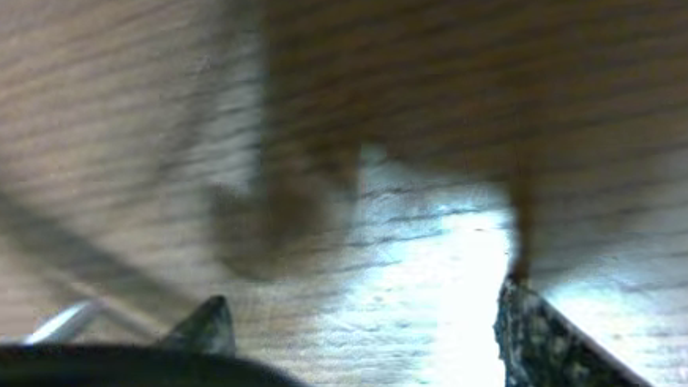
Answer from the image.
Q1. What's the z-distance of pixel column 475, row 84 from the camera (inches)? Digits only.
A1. 3.0

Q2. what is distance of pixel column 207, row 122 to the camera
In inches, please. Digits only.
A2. 3.6

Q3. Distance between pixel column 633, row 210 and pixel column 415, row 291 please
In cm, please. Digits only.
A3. 4.1

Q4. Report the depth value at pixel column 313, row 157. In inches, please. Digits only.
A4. 3.5

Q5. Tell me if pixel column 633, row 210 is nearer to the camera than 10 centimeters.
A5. Yep.

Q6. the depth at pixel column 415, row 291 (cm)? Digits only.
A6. 9.9

